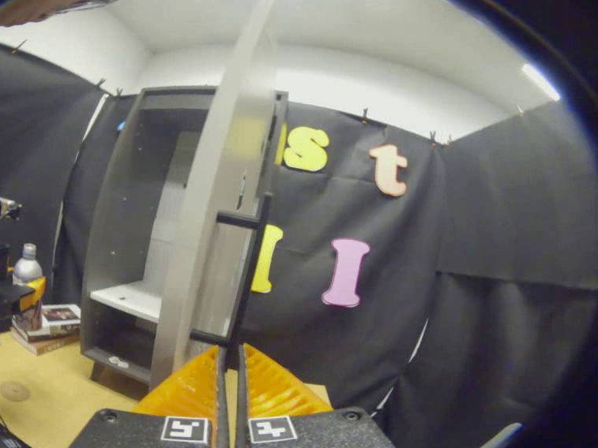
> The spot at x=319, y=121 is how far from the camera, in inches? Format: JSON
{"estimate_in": 45.2}
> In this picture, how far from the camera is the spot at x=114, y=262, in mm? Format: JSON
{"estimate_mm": 468}
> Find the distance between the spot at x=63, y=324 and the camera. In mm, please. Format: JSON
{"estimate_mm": 408}
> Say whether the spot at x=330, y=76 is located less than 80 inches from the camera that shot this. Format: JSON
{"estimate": true}
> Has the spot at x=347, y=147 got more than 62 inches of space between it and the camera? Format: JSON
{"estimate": false}
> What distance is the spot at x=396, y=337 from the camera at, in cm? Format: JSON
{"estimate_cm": 97.2}
